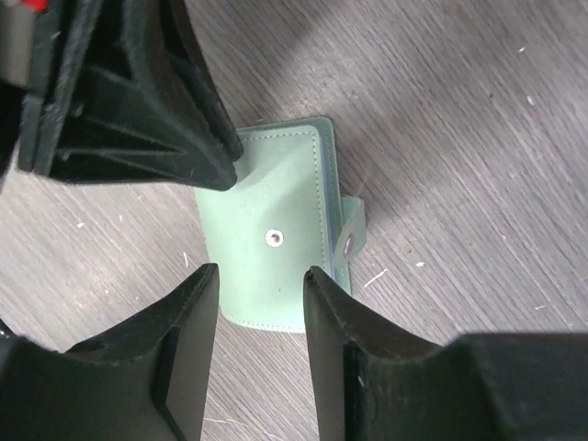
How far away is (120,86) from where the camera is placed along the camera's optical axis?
0.393 ft

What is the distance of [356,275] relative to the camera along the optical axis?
0.737 feet

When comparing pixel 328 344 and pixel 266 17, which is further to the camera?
pixel 266 17

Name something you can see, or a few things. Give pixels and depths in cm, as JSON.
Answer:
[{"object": "holder", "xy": [286, 184], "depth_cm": 19.0}]

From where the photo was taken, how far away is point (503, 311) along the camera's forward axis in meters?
0.215

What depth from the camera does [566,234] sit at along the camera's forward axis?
0.196m

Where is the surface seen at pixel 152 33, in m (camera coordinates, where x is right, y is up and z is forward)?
(-0.036, 0.047, 0.097)

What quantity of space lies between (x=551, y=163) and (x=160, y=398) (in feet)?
0.630

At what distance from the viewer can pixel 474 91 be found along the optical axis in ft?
0.600

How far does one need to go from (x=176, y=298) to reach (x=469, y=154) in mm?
153

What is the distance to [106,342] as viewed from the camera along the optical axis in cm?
7.4

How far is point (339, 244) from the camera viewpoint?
0.201 m

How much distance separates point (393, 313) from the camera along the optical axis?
228 millimetres

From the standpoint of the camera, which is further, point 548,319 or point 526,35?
point 548,319

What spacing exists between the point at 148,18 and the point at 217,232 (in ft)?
0.432

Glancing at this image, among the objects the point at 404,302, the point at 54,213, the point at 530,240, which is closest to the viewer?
the point at 530,240

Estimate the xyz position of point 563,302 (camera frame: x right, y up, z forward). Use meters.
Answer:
(0.135, -0.041, 0.207)

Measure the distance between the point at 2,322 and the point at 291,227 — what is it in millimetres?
268
